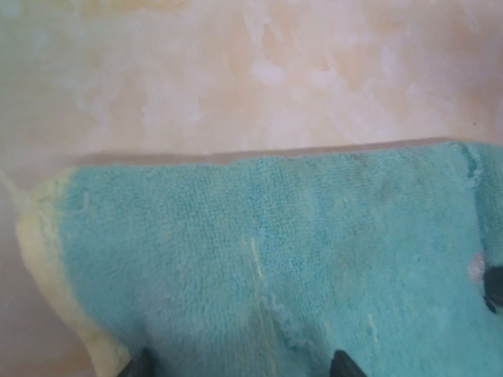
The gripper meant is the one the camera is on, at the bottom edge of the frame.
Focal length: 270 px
1. to get to the towel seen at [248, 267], which way does the gripper go and how far on each axis
Measure in inches.
The fingertips need to go 0.2 in right, 1.1 in up and 0.7 in forward.
